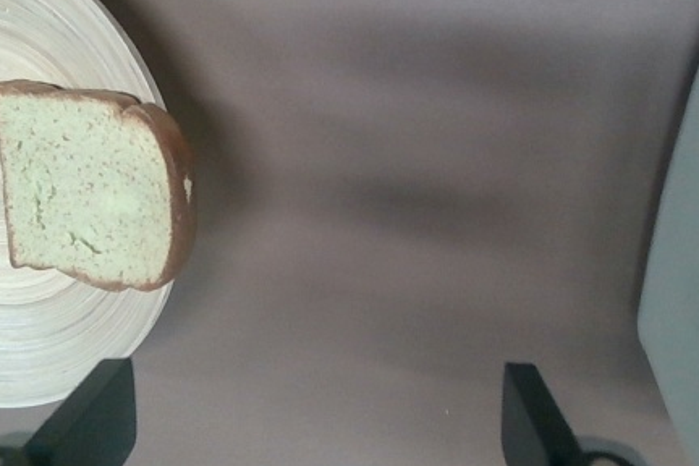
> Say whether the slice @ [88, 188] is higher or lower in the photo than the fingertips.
Higher.
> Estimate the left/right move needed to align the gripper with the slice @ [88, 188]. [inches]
Left: 6.2 in.
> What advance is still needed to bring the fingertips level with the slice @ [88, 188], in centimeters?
~22.0 cm.
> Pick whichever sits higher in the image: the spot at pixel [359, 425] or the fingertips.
The fingertips.
